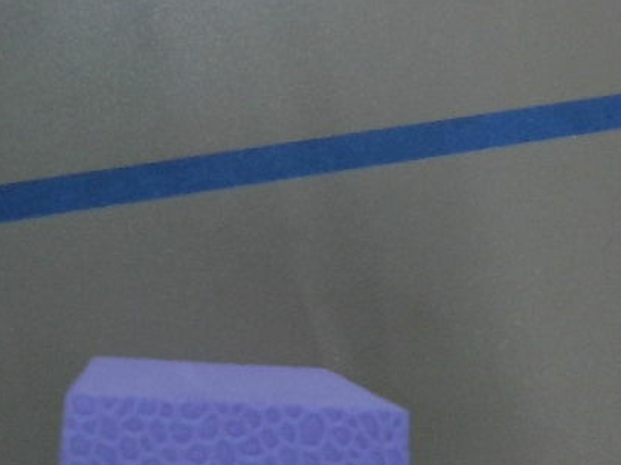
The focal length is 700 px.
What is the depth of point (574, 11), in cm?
20.6
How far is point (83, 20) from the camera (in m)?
0.192
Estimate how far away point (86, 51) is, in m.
0.191
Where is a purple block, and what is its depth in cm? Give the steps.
Pixel: (176, 435)
Edges: (63, 434), (406, 434)
Apparent size = 406 − 63 = 343 px
Actual size ≈ 6.0 cm
Distance from the camera = focal length × actual size / apparent size = 700 × 6.0 / 343 = 12.2 cm
